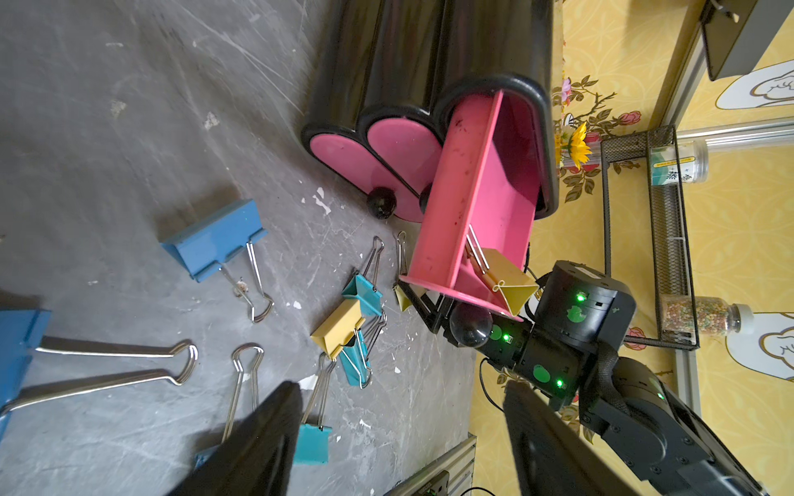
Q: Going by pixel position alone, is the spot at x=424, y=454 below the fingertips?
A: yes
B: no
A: A: yes
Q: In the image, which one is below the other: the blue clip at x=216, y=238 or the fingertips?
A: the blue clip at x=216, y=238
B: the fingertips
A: B: the fingertips
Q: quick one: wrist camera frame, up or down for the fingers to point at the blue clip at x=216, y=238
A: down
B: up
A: B: up
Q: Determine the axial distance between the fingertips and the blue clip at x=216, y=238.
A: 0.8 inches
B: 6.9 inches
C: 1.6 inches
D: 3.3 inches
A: D: 3.3 inches
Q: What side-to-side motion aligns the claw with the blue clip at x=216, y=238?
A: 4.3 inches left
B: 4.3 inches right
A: A: 4.3 inches left
